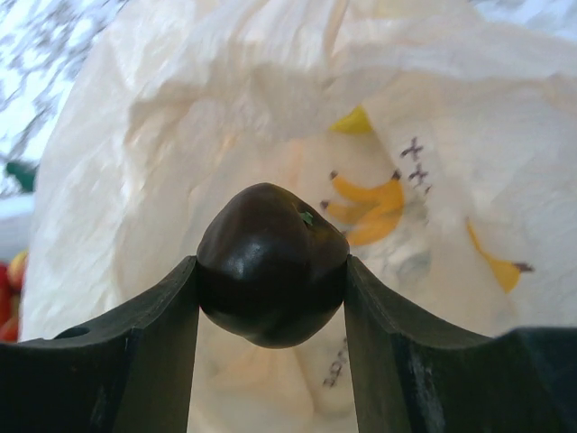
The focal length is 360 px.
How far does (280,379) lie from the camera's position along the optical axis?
273 mm

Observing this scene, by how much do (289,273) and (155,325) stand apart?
0.161 feet

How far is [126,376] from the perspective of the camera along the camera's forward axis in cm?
6.9

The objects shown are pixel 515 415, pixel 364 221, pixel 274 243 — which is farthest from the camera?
pixel 364 221

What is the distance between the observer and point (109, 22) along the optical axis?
35.8 cm

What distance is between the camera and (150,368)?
3.12 inches

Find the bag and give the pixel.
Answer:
(226,108)

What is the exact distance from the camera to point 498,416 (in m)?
0.042

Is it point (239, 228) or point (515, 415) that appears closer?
point (515, 415)

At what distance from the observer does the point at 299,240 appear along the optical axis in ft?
0.409

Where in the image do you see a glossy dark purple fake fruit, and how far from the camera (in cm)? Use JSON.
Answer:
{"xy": [271, 280], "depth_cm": 11.9}

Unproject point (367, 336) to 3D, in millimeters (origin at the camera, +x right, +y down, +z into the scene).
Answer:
(21, 32, 96)

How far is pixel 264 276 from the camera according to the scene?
0.387 ft

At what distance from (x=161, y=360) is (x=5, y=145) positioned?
0.480m

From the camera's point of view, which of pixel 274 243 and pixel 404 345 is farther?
pixel 274 243

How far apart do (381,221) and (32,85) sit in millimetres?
427

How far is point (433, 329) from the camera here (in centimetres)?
7.3

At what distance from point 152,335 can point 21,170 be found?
41.6 cm

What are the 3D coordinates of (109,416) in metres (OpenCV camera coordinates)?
(-0.034, 0.037, 0.066)
